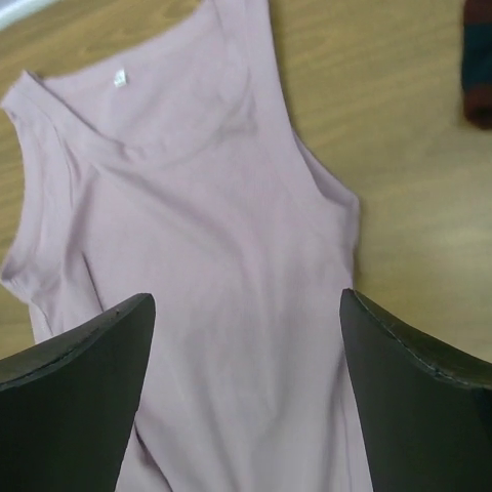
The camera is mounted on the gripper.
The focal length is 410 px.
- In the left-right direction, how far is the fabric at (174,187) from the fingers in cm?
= 6.8 to the left
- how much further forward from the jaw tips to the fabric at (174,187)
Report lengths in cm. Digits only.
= 18.4
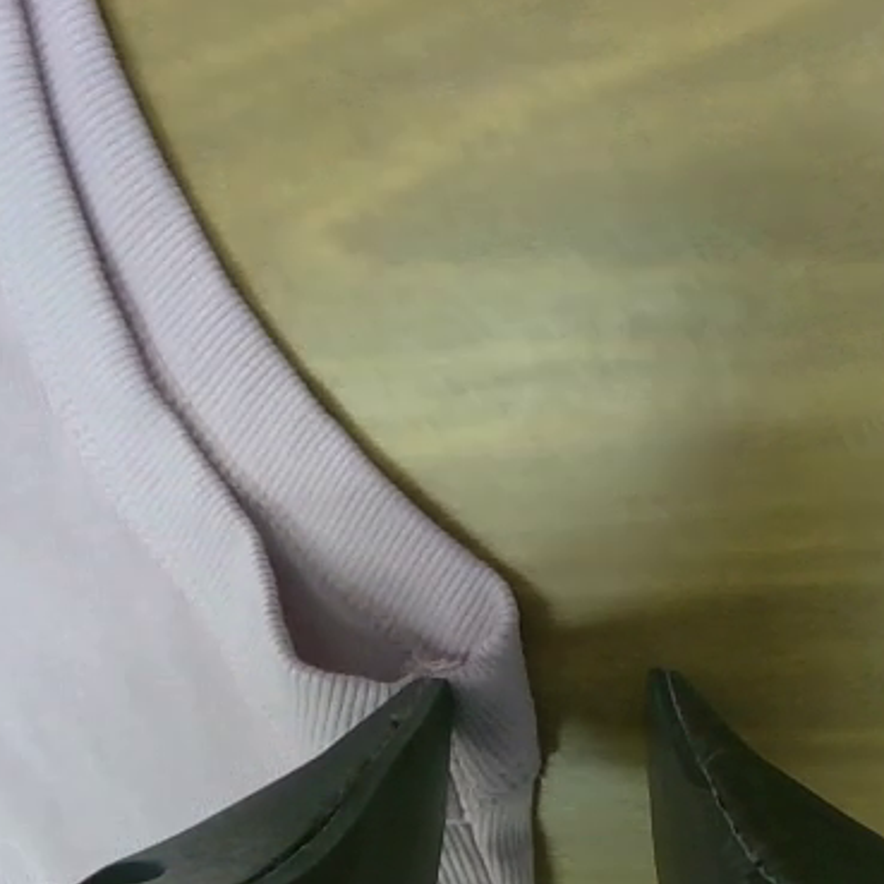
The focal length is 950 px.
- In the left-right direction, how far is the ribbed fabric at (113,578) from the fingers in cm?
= 8.0 to the left
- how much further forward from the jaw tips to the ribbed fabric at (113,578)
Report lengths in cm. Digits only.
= 3.0
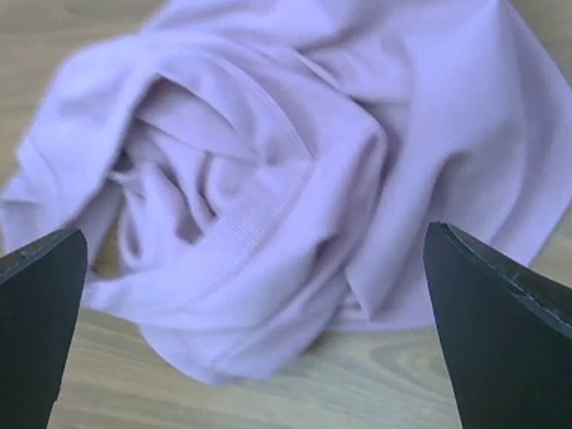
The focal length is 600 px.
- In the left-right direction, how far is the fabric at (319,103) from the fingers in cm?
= 2.8 to the right
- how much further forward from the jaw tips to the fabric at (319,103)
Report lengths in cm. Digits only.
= 12.7
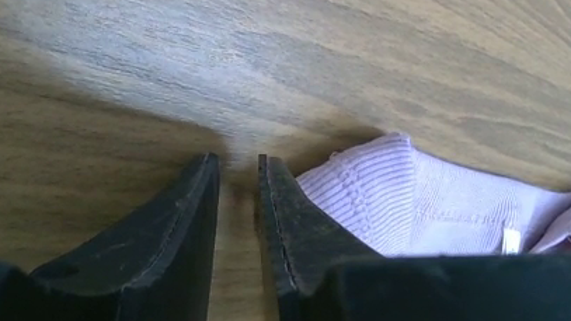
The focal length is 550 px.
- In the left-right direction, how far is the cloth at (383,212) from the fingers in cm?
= 4.4 to the right
